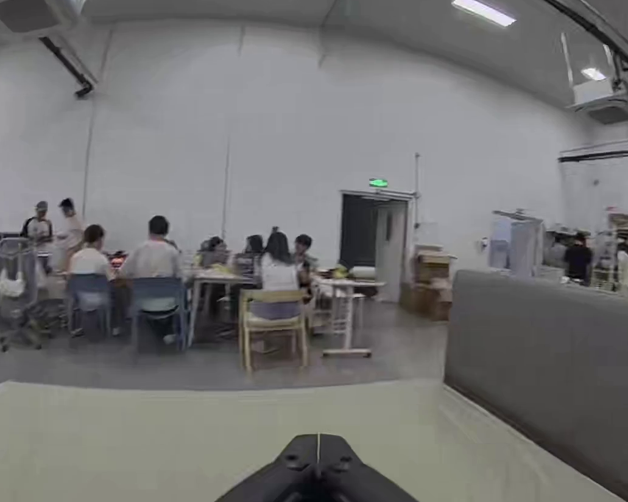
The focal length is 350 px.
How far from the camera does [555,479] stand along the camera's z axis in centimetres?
64.0

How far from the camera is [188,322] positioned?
3.396 m

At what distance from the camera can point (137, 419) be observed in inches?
38.19

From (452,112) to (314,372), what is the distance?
6.573 meters

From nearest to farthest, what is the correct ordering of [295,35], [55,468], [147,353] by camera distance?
[55,468], [147,353], [295,35]

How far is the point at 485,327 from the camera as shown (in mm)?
1189

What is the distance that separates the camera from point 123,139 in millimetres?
5427

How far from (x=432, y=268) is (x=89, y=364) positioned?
565.3 centimetres

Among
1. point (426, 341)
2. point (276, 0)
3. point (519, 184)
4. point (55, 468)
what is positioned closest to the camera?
point (55, 468)

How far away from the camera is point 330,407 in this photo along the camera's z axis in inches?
46.33

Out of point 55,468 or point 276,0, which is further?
point 276,0

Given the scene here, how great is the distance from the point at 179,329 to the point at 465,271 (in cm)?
276.9

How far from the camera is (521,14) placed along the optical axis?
4614 mm

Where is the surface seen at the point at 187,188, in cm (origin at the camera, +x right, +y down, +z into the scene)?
(-217.7, -112.0, 574.1)

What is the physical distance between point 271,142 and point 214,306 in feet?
10.350

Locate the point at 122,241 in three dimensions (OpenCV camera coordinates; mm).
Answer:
(-3331, -237, 5471)

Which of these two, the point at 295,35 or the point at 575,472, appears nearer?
the point at 575,472

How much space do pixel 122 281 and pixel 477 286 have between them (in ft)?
10.269

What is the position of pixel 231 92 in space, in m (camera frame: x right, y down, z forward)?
(-1.492, -2.919, 5.867)

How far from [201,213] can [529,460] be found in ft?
19.053

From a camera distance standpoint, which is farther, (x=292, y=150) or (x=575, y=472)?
(x=292, y=150)

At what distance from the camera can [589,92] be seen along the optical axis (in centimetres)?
370.7

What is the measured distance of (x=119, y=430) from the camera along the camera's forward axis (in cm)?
88.3
